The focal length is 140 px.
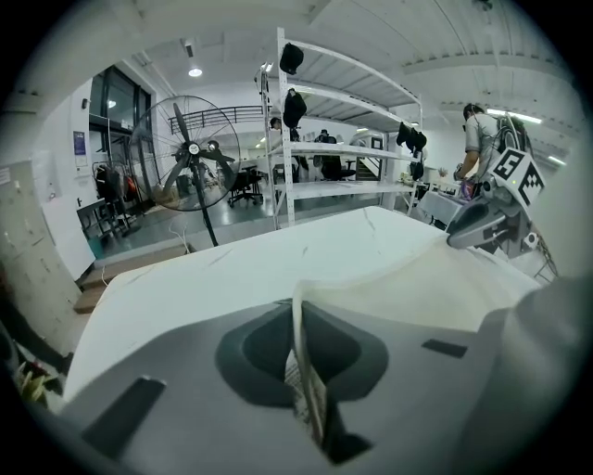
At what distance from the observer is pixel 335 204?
2093 millimetres

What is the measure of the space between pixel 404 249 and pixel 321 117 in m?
1.827

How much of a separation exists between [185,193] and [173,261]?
84.8 cm

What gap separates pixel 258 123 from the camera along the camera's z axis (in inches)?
204.55

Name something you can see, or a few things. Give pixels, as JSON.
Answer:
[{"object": "towel", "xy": [398, 293]}]

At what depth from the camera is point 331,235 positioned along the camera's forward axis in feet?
0.874

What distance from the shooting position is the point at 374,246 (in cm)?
22.2

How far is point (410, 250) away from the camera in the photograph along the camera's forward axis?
0.612 ft

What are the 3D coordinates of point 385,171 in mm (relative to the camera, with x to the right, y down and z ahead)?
(1553, -1087, 2054)

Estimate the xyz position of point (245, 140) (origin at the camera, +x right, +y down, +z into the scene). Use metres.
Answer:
(-2.236, -4.120, 5.295)

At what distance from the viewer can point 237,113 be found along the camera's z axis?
4.720m

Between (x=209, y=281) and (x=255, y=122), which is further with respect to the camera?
(x=255, y=122)

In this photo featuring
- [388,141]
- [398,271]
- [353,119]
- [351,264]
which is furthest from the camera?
[388,141]

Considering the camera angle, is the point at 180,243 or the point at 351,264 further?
the point at 180,243

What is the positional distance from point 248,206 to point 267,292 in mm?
2206

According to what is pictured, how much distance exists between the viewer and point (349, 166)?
2.561m

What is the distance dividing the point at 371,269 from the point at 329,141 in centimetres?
303.0

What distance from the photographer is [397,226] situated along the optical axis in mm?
281
